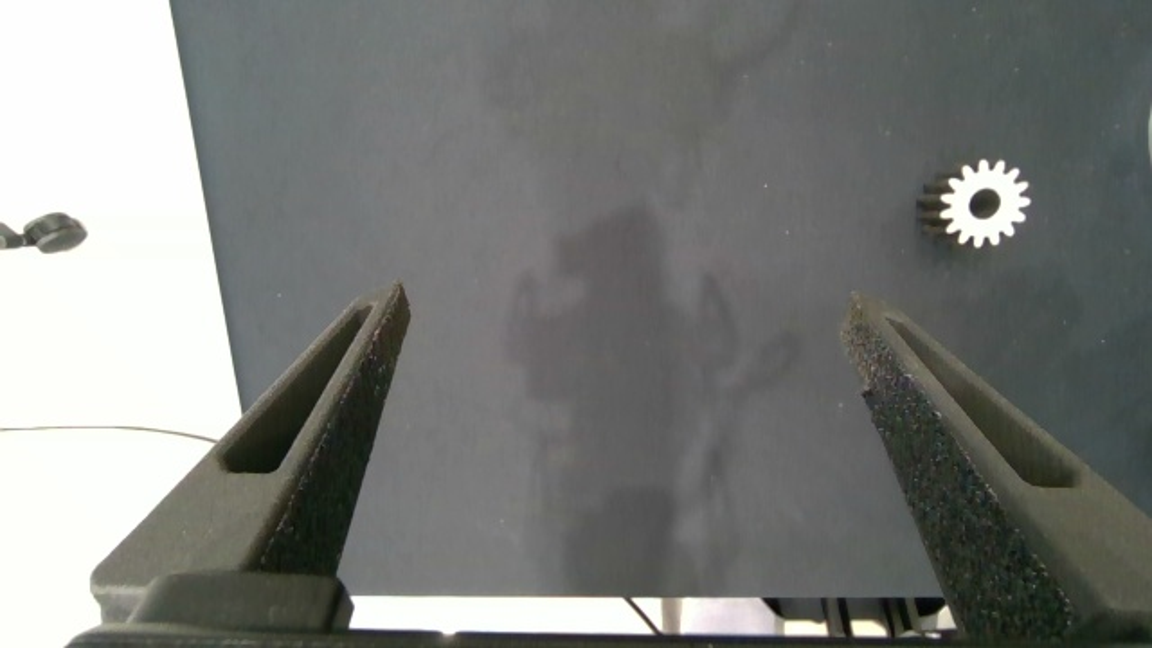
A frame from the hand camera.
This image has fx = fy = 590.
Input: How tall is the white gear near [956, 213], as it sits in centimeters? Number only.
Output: 2.5
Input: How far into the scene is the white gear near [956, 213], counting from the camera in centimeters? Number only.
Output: 28.6
